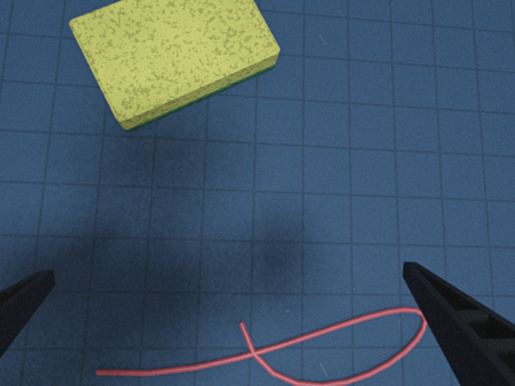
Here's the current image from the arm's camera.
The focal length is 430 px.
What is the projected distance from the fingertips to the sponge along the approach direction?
15.4 cm
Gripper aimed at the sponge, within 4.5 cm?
no
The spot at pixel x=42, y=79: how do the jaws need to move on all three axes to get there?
left 12.3 cm, up 4.3 cm, forward 16.3 cm
